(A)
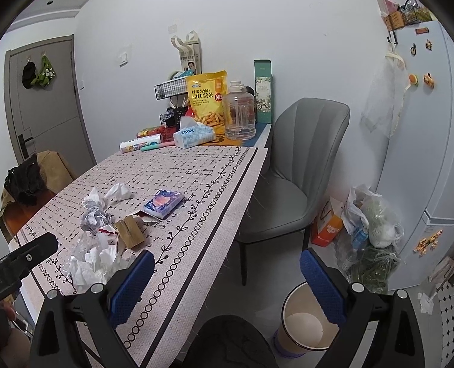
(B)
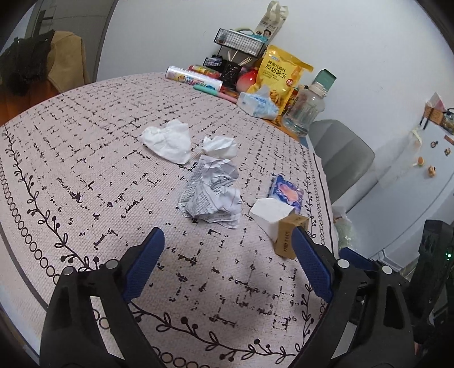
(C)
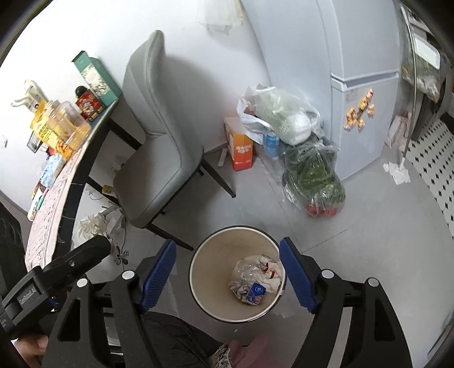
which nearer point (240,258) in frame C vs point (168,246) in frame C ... Point (168,246) in frame C
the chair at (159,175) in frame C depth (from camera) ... 0.646 m
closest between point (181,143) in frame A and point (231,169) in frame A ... Point (231,169) in frame A
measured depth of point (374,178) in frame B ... 0.888 m
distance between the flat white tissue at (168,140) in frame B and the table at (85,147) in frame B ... 0.123 m
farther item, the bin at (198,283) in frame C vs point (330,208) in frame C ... Point (330,208) in frame C
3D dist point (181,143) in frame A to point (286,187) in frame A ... 0.576 m
